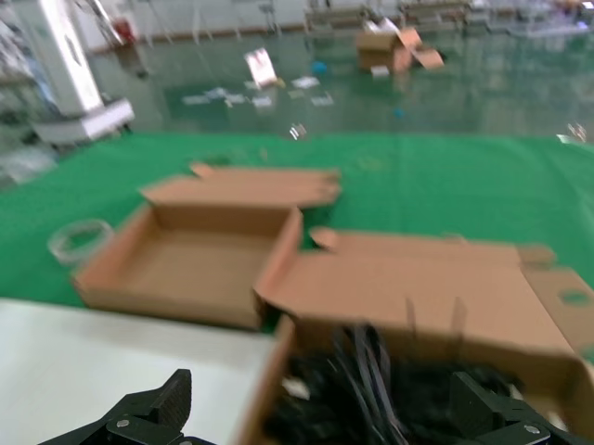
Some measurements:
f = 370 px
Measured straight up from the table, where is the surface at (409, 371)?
4.0 centimeters.
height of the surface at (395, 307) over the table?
3.5 centimeters.
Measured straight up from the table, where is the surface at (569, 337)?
4.2 centimeters.
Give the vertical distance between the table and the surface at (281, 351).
3.9 centimeters.
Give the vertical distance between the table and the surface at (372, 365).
6.8 centimeters.
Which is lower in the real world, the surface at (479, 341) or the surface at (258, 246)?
The surface at (258, 246).
